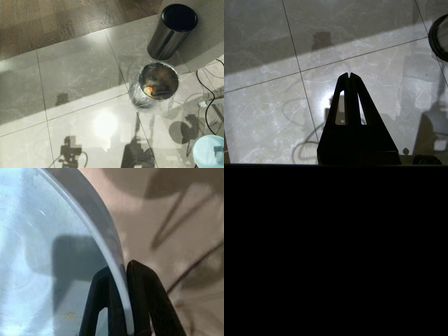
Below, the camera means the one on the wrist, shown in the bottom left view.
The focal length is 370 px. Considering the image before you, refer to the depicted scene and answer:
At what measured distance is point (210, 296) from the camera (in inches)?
22.51

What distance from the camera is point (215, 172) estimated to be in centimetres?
50.8

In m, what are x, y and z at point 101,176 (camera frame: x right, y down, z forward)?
(-0.015, -0.099, 0.505)

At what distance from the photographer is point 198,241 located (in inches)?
21.25

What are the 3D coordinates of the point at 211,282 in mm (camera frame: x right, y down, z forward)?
(150, 48, 564)

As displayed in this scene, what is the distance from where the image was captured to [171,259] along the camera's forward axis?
0.55 metres

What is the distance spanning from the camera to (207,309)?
1.904 feet

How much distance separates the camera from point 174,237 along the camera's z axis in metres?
0.54

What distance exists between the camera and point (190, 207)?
0.52 meters

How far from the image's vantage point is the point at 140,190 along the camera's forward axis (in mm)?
512

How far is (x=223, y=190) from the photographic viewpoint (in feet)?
1.70
